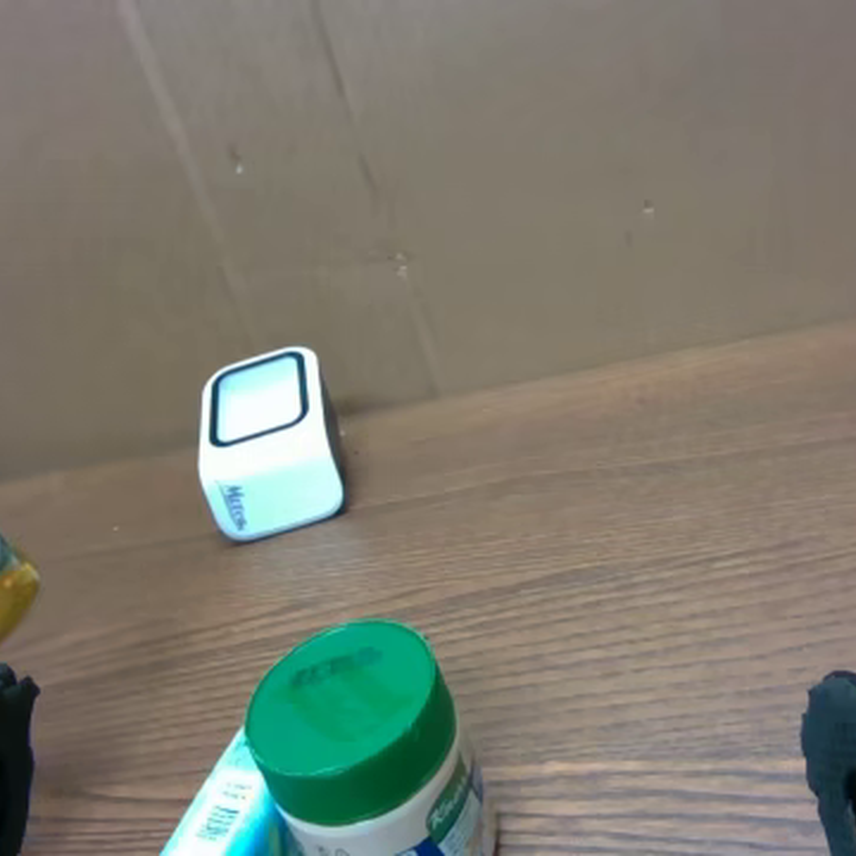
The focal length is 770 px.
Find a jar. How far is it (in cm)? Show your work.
Location: (353, 726)
Edges: (272, 794), (456, 723)
Span in pixels = sqrt((456 - 272)^2 + (794 - 723)^2) = 197 px
Physical span ≈ 6.0 cm
Distance from the camera = focal length * physical span / span in pixels = 770 * 6.0 / 197 = 23.5 cm
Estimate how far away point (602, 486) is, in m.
0.468
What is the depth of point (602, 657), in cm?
34.5
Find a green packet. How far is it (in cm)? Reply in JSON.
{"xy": [231, 821], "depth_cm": 26.1}
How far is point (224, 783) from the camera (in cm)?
27.4
